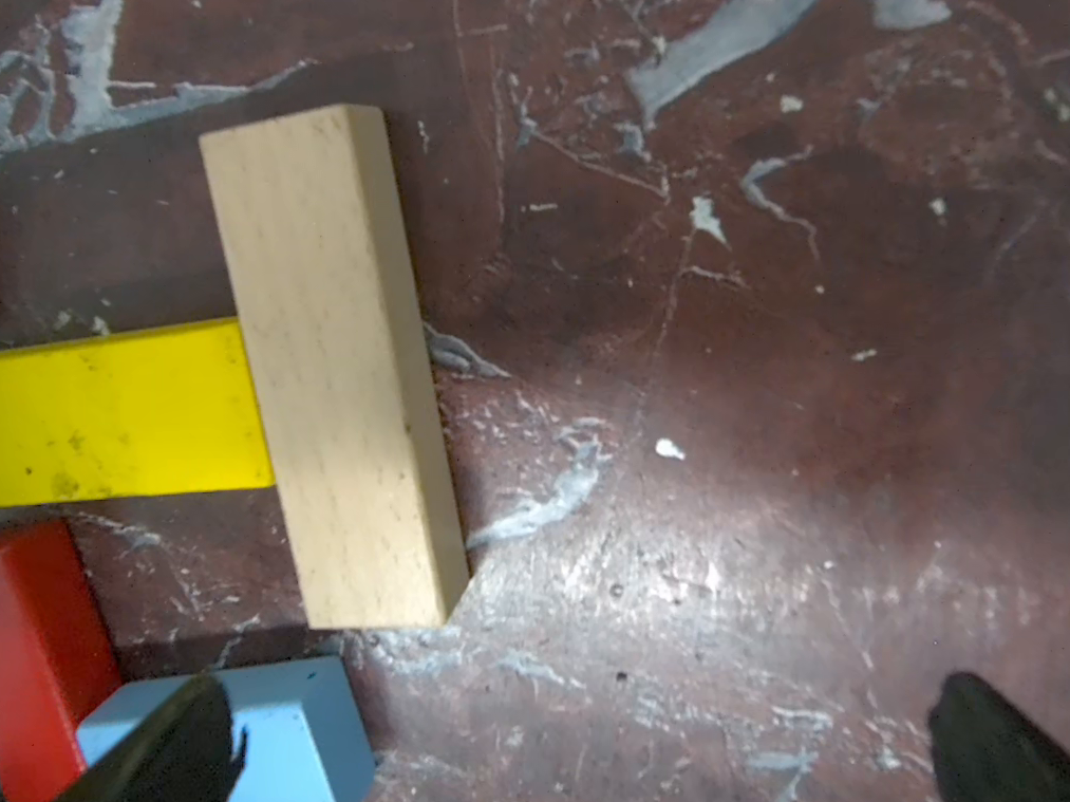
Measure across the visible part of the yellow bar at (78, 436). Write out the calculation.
True span: about 3.0 cm
Opposite edges: (65, 342), (88, 498)
Span in pixels = sqrt((88 - 65)^2 + (498 - 342)^2) = 158 px
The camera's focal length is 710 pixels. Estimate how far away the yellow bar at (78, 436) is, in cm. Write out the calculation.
Depth = focal length * true span / span in pixels = 710 * 3.0 / 158 = 13.5 cm
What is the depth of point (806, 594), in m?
0.132
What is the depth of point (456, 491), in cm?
14.4
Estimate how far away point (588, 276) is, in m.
0.130
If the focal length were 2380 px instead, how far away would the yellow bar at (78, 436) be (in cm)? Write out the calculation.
Depth = focal length * true span / span in pixels = 2380 * 3.0 / 158 = 45.2 cm
